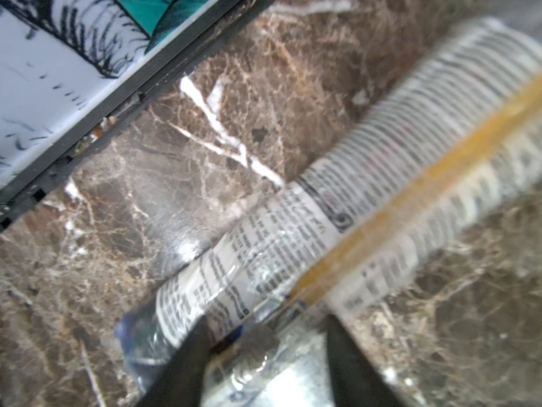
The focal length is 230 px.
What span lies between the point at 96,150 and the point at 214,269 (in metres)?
0.095

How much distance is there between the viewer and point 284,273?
0.288 ft

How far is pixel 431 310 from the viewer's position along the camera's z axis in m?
0.124

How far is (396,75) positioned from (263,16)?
75 millimetres

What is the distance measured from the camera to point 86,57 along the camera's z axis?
0.138 metres

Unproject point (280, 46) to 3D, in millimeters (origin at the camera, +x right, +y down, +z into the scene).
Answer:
(5, -77, 118)

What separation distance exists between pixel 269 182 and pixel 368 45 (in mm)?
84

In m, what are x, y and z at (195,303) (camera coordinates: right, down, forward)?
(-0.030, 0.038, 0.093)

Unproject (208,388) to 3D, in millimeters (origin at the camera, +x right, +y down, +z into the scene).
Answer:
(-17, 46, 61)

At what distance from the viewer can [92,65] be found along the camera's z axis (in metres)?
0.145

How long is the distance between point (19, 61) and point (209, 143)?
4.34 inches

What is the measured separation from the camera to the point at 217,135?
122 millimetres

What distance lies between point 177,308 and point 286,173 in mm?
78

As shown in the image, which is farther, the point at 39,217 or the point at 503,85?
the point at 39,217

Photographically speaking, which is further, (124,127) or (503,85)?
(124,127)

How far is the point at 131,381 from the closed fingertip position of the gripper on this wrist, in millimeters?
96

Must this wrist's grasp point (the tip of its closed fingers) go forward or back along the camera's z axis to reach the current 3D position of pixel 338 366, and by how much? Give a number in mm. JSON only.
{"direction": "back", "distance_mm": 29}

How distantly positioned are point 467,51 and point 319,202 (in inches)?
2.77

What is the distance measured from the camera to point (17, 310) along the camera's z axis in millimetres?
131

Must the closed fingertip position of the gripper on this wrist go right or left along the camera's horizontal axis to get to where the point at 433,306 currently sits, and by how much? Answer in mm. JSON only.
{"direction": "right", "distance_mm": 89}

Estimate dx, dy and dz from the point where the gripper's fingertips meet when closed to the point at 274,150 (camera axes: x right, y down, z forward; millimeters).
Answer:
(5, -75, 26)

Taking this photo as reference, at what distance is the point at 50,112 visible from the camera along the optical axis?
0.504 feet

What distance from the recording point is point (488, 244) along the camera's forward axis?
0.122m

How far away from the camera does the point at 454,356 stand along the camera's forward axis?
12.6 centimetres

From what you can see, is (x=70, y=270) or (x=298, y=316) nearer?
(x=298, y=316)
